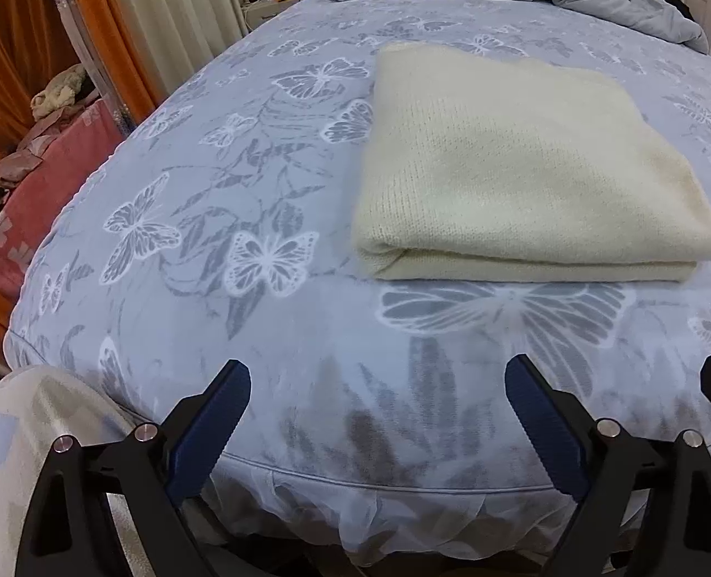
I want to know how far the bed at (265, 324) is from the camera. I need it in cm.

19.6 cm

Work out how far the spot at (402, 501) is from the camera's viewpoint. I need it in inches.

5.8 in

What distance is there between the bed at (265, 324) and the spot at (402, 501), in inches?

4.9 in

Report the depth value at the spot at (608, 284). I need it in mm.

168 mm

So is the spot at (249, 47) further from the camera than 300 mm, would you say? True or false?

true

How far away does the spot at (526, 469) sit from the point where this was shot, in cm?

13.6 cm

